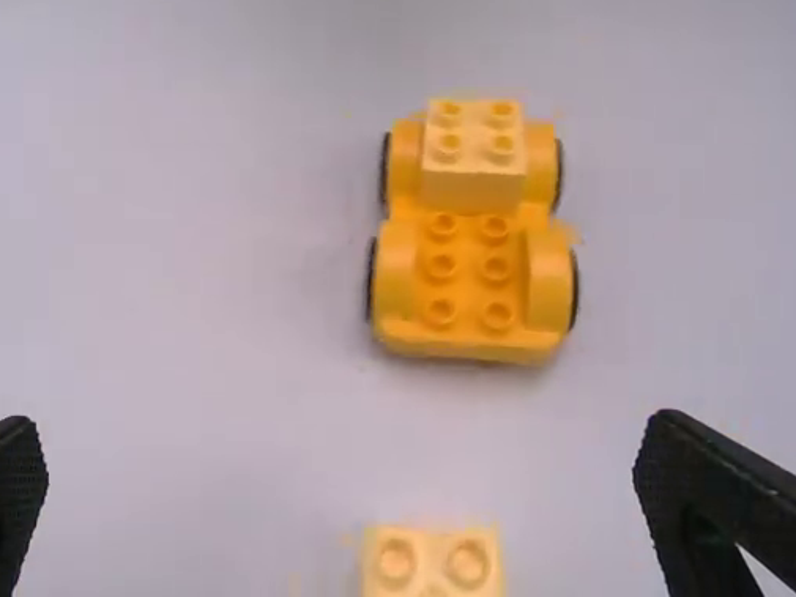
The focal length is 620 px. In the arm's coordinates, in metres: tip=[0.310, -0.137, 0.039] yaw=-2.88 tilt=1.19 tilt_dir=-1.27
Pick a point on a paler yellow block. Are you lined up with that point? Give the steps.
Paler yellow block: at (473, 164)
Going straight down, the gripper lands at: (374, 553)
Gap right in the picture ≈ 0.036 m
Gap up in the picture ≈ 0.101 m
Picture right, in the arm's axes = (cos(yaw), sin(yaw)) = (cos(-2.88), sin(-2.88)) = (-0.966, -0.259)
Picture up, in the arm's axes = (-sin(yaw), cos(yaw)) = (0.259, -0.966)
Move = gap right × picture right + gap up × picture up = 0.036 × (-0.966, -0.259) + 0.101 × (0.259, -0.966) = (-0.009, -0.107) m
New position = tip + move = (0.310, -0.137) + (-0.009, -0.107) = (0.301, -0.244) m
Length of the move = √((-0.009)² + (-0.107)²) = 0.107 m
Lined up (within 0.02 m)? 0.107 ≥ 0.02, so no
